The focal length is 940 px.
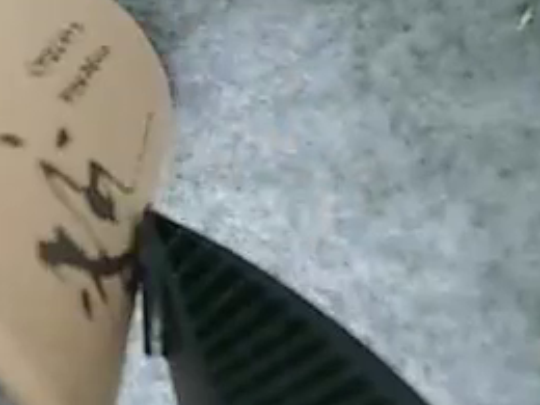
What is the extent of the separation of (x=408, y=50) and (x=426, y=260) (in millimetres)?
36

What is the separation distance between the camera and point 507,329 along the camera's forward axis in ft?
0.535

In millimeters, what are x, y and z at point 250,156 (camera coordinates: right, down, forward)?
(-3, -8, 159)

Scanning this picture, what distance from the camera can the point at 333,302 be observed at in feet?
0.552

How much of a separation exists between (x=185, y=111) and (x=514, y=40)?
5.5 centimetres

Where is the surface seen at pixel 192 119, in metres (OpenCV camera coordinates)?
(-0.013, -0.014, 0.158)

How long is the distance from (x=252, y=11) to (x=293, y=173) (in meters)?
0.028

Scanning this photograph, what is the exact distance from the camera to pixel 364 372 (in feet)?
0.327

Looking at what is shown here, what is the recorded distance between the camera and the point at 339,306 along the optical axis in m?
0.169

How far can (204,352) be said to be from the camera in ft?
0.338

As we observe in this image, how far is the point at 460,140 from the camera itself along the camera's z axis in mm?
154

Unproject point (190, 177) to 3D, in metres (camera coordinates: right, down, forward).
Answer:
(-0.014, -0.004, 0.161)

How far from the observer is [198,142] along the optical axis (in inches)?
6.27

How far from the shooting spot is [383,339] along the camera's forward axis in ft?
0.556

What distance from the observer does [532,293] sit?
16.1 centimetres
